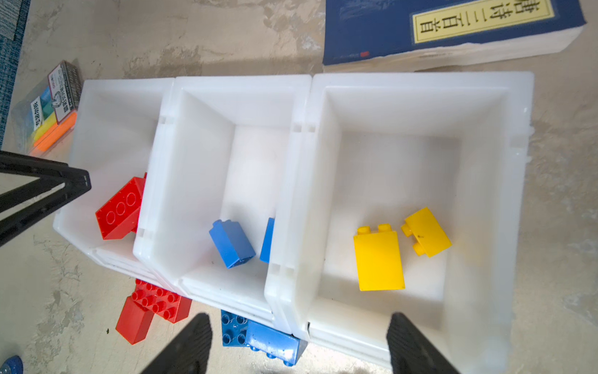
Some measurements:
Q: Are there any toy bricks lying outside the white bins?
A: Yes, some toy bricks are lying outside the white bins.
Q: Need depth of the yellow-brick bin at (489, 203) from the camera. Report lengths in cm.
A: 13.3
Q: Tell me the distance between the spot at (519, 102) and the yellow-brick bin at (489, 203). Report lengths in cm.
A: 5.1
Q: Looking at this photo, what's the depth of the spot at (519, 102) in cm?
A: 12.6
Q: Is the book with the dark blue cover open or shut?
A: The book is shut.
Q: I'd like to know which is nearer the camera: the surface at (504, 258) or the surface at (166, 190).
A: surface at (504, 258)
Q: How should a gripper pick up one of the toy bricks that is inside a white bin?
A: Reach in from above and grip the brick by two opposite sides, keeping the fingers clear of the bin walls.
